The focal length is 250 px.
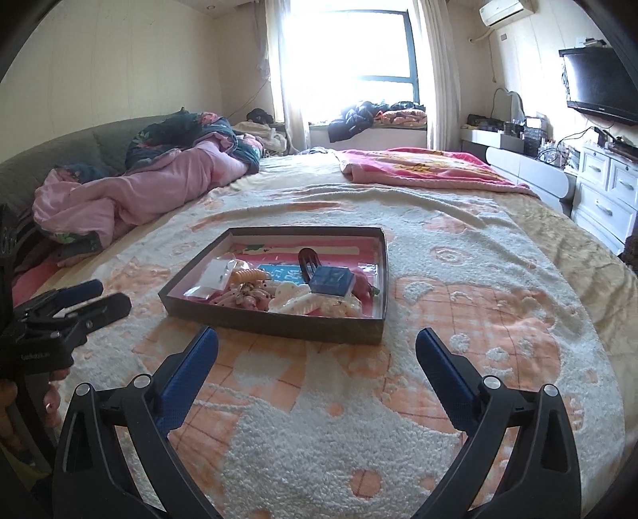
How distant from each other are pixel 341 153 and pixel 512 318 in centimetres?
154.4

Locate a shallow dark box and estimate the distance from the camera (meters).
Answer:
(279, 321), 0.254 meters

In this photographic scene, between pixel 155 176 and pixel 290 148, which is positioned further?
pixel 290 148

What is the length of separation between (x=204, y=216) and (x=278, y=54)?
2.518 metres

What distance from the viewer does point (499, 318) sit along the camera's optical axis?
0.799 ft

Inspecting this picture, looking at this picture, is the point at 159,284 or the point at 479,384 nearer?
the point at 479,384

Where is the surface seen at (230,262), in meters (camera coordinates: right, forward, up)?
(-0.129, 0.355, -0.001)

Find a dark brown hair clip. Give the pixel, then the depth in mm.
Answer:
[309,260], 384 mm

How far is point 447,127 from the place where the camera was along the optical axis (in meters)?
2.190

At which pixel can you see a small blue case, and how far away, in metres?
[332, 280], 0.261 metres

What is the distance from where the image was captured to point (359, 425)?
167 millimetres

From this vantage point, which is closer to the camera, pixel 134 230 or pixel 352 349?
pixel 352 349

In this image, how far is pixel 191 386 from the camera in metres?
0.077

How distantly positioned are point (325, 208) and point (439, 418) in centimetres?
54.8

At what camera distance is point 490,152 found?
67.12 inches

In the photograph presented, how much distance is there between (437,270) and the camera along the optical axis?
34.4 cm

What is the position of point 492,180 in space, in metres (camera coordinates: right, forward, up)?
(0.688, 0.735, 0.318)

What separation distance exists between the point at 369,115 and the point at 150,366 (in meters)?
2.984

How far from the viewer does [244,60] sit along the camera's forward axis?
7.046ft

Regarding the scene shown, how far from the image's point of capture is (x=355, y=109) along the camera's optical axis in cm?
248.1
